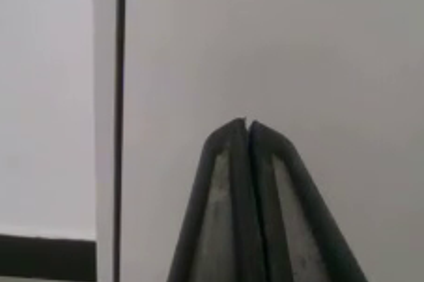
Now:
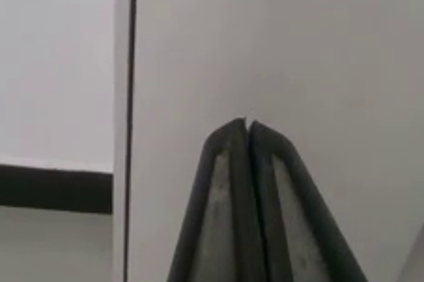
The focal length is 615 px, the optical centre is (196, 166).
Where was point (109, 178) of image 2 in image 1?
[93, 244]
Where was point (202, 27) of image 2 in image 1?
[199, 155]
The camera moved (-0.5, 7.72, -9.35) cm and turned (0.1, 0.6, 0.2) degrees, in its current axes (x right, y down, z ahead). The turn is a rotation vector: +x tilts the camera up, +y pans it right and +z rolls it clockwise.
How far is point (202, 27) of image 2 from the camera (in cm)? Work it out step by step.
Match in image 1: (199, 155)
Lens distortion: small
Without the rotation = (199, 155) rotated by (-0.1, -0.6, -0.2) degrees = (193, 156)
Shift in y = 156 - 27 = 129 px
Pixels from centre = 156 - 166 = -10 px
Depth = (focal length * move down - pixels from centre * move ahead) / shift = (615 * 7.72 - (-10) * (-9.35)) / 129 = (4747.8 - 93.5) / 129 = 4654.3 / 129 = 36.1 cm
